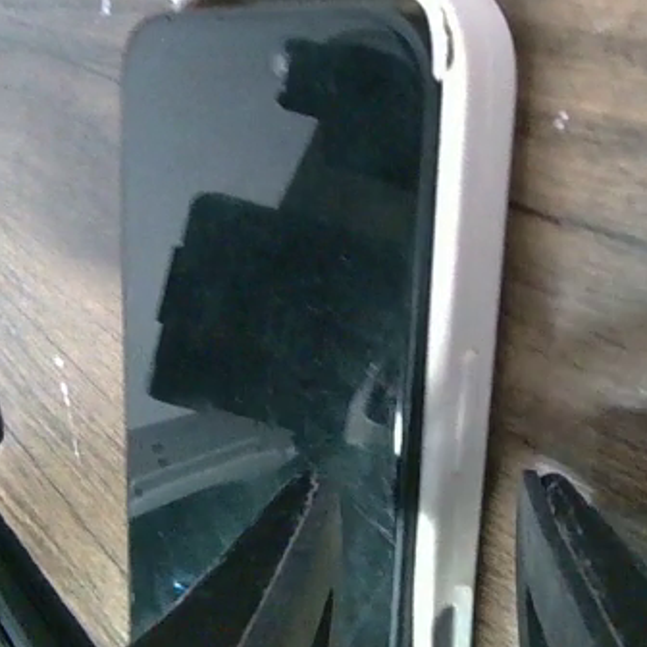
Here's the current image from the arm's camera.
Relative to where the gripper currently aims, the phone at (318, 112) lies 1.5 centimeters to the left and 4.5 centimeters up.
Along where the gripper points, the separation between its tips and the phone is 2.7 centimeters.
